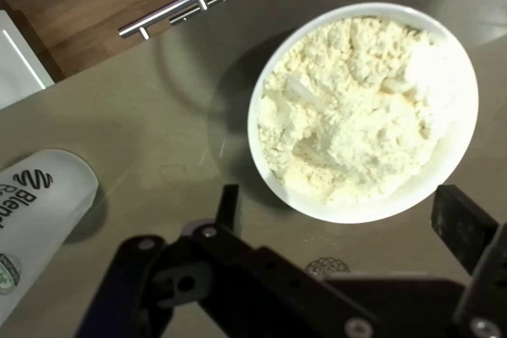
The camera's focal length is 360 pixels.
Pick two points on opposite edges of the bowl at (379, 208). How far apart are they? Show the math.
Actual size ≈ 16.2 cm
Edges: (278, 196), (446, 29)
Size in the image = √((446 - 278)² + (196 - 29)²) = 237 px
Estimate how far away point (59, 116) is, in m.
0.32
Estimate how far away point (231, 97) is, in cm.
31.4
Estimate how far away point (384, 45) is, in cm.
23.8
